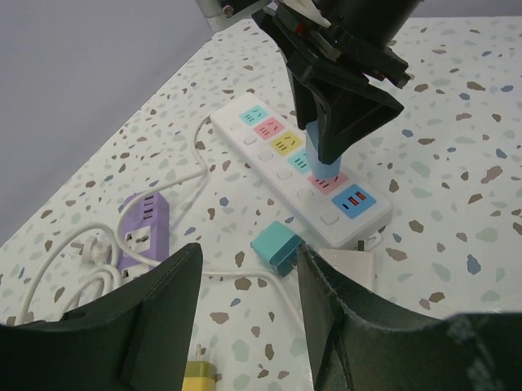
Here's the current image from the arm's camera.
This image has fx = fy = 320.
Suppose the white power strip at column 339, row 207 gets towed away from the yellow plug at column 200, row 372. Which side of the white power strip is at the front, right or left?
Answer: right
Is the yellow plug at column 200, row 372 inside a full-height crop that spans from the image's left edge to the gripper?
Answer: yes
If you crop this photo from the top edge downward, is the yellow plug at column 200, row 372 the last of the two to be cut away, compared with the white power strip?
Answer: yes
